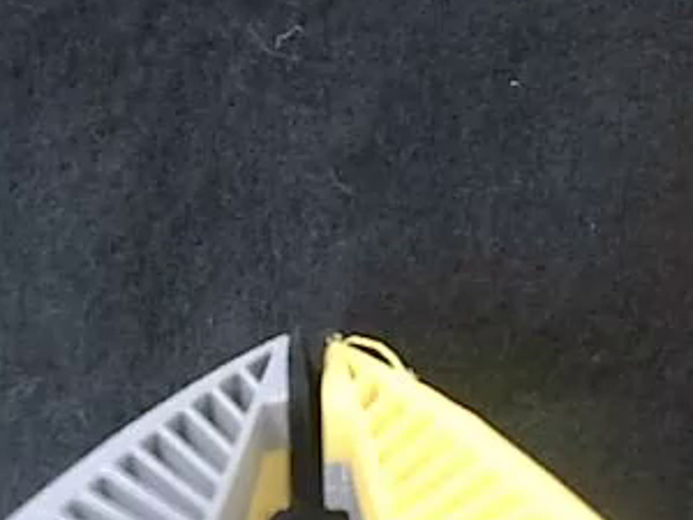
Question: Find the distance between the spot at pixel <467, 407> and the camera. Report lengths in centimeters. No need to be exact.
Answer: About 14 cm.

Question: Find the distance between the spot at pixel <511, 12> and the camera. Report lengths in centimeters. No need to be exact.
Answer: About 14 cm.

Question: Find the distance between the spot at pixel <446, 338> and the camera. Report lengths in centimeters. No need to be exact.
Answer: About 14 cm.

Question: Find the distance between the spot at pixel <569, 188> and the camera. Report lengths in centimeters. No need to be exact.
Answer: About 14 cm.

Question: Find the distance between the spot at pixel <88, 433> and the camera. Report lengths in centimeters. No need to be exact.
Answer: About 14 cm.

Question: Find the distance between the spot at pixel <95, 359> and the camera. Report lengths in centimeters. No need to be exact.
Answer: About 14 cm.

